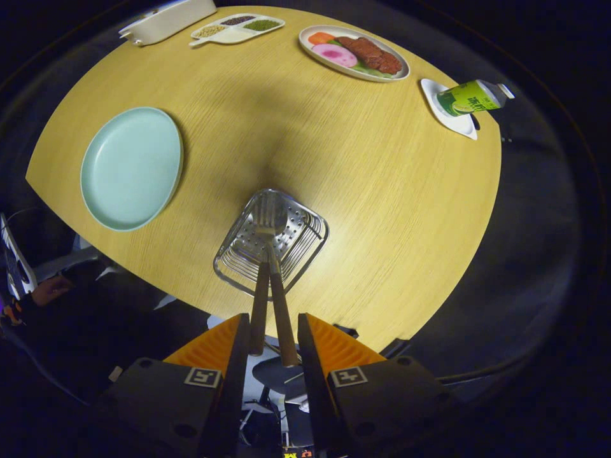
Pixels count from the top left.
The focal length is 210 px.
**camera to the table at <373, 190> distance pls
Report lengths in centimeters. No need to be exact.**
27 cm

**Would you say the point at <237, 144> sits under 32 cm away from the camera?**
Yes

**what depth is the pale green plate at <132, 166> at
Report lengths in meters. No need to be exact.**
0.21 m

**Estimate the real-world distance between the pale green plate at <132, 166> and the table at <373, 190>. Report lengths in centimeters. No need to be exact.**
35 cm

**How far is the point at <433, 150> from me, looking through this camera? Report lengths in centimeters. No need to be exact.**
27 cm

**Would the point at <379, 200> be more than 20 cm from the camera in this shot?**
Yes

